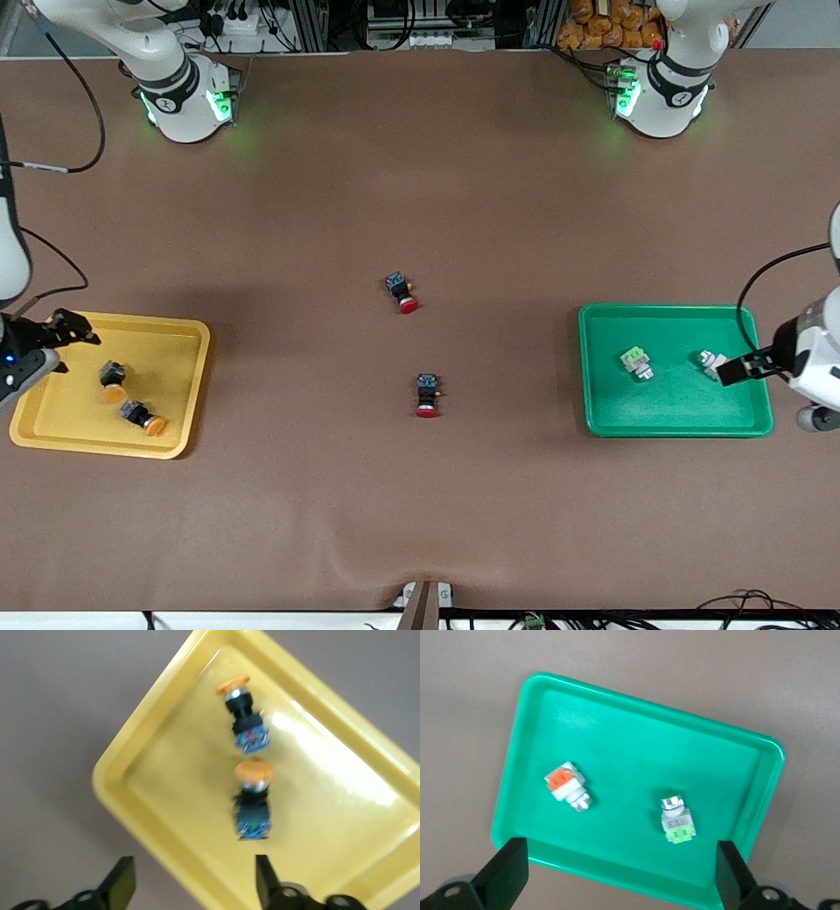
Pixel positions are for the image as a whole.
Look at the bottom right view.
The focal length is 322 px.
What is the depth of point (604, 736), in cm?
42.5
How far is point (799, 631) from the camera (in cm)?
39.3
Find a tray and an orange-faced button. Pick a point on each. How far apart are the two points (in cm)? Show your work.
Tray: at (622, 744), depth: about 42.6 cm
Orange-faced button: at (568, 783), depth: about 40.7 cm
Offset across the image: about 8.5 cm
Depth offset = 42.6 - 40.7 = 1.9 cm
Straight-line distance = sqrt(offset across the image^2 + depth offset^2) = sqrt(8.5^2 + 1.9^2) = 8.7 cm
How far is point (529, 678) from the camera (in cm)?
39.4
